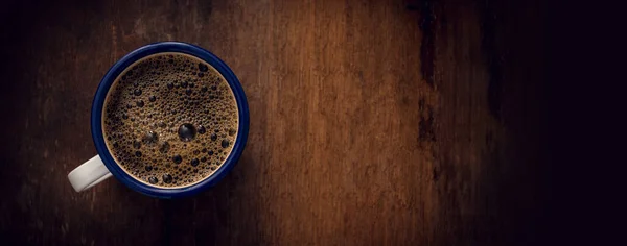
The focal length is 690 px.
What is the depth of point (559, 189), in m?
0.436
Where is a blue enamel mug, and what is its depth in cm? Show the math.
Pixel: (110, 163)
Edges: (72, 183), (235, 77)
Size in the image = √((235 − 72)² + (183 − 77)²) = 194 px
Physical size ≈ 10.5 cm
Depth = focal length × physical size / size in the image = 690 × 10.5 / 194 = 37.3 cm
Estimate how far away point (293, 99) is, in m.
0.420
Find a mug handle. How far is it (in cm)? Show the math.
Pixel: (89, 174)
Edges: (71, 183), (106, 166)
Size in the image = √((106 − 71)² + (183 − 166)²) = 39 px
Physical size ≈ 2.1 cm
Depth = focal length × physical size / size in the image = 690 × 2.1 / 39 = 37.2 cm
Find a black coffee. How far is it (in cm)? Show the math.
Pixel: (170, 120)
Edges: (103, 133), (236, 106)
Size in the image = √((236 − 103)² + (133 − 106)²) = 136 px
Physical size ≈ 7.7 cm
Depth = focal length × physical size / size in the image = 690 × 7.7 / 136 = 39.1 cm
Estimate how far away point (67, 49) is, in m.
0.413
